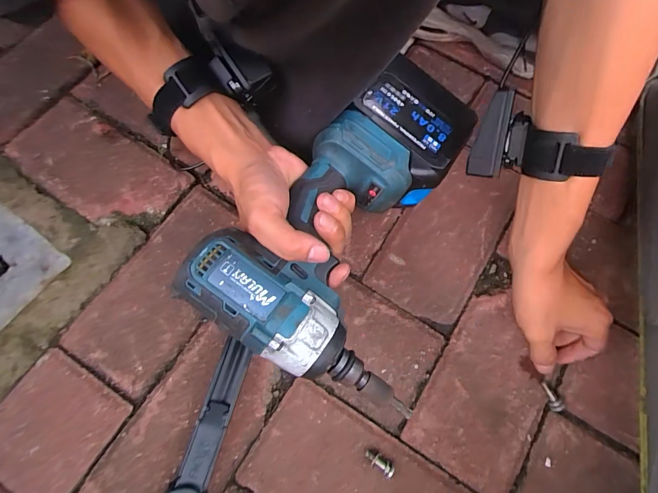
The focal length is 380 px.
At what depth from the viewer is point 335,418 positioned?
377mm

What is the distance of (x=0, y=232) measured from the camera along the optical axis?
43.2cm

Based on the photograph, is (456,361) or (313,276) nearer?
(313,276)

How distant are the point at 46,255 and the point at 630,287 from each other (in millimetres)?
655

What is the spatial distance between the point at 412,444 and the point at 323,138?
307 mm

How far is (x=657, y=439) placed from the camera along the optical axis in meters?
0.296

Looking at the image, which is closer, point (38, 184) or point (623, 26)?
point (623, 26)

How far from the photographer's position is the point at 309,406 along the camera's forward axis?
379 millimetres

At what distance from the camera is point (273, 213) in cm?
27.2

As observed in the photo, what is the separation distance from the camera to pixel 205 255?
0.255 metres

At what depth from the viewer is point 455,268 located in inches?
17.14

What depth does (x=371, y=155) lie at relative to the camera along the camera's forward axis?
1.012 ft

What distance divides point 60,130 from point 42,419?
341mm

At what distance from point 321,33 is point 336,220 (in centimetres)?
12.9

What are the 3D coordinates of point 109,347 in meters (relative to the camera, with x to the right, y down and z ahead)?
(-0.229, 0.105, 0.396)

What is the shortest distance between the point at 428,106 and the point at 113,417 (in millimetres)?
420

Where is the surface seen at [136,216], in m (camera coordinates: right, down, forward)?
(-0.226, -0.036, 0.444)

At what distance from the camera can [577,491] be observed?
0.365 m

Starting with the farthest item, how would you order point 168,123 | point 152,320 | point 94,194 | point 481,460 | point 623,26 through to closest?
point 94,194
point 152,320
point 481,460
point 168,123
point 623,26

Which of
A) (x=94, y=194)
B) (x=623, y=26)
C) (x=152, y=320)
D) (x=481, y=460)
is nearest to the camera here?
(x=623, y=26)

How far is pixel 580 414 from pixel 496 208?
0.774 feet

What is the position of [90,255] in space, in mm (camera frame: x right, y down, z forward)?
(-267, 10, 423)

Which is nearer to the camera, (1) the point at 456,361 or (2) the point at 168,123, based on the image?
(2) the point at 168,123
